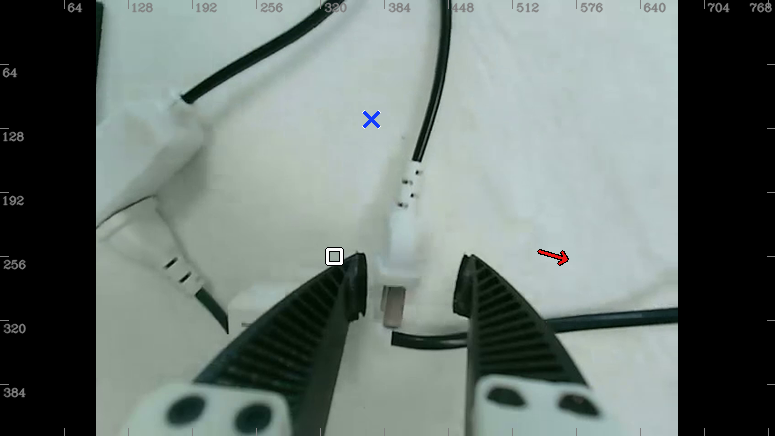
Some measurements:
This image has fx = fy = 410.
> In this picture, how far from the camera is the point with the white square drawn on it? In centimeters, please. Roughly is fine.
15
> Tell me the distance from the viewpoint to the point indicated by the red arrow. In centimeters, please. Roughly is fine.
14
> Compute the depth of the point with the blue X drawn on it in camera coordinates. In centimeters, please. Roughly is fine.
14
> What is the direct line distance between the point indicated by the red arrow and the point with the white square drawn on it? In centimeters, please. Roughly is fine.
8
